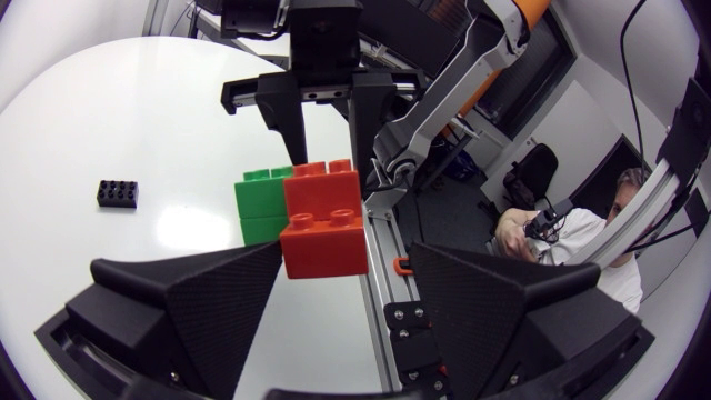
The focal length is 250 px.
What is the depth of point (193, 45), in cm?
62.6
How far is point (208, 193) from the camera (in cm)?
33.9
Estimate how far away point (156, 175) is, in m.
0.306
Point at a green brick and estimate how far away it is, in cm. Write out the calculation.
Location: (260, 190)
Endpoints: (262, 170), (266, 217)
Size in the image = sqrt((266 - 262)^2 + (217 - 170)^2) = 47 px
Physical size ≈ 2.4 cm
Depth = focal length * physical size / size in the image = 250 * 2.4 / 47 = 12.8 cm
